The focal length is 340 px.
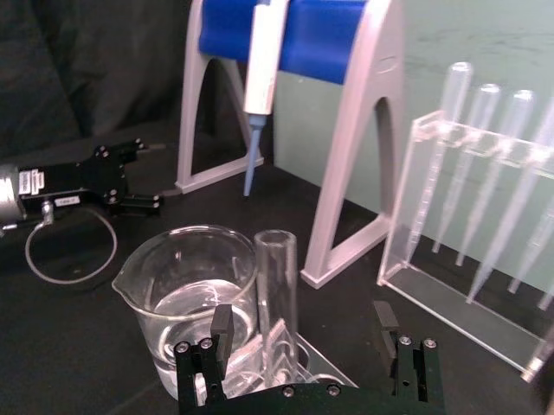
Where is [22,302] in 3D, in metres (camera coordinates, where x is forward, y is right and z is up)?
(0.364, -0.274, -0.102)

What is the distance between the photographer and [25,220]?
338mm

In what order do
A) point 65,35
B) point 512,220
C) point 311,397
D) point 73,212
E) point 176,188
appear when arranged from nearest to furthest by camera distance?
point 311,397
point 512,220
point 73,212
point 176,188
point 65,35

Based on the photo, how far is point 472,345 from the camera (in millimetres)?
315

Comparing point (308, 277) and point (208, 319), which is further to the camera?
point (308, 277)

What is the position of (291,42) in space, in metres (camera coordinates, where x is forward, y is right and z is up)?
(0.342, 0.015, 0.167)

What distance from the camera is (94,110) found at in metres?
0.733

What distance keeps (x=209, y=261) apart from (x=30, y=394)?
18.6 cm

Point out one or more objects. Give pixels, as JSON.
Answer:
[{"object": "tube", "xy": [277, 285]}, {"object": "beaker", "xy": [185, 294]}]

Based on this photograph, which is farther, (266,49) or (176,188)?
(176,188)

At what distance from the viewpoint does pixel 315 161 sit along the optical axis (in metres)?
0.962

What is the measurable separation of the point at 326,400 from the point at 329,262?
0.960 ft

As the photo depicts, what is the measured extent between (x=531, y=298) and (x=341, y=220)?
0.235m

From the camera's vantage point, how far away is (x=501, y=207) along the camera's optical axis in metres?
0.650

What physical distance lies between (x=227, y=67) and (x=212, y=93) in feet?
1.294

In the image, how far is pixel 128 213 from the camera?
0.359 m

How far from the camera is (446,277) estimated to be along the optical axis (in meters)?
0.388

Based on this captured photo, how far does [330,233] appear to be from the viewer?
1.139 feet
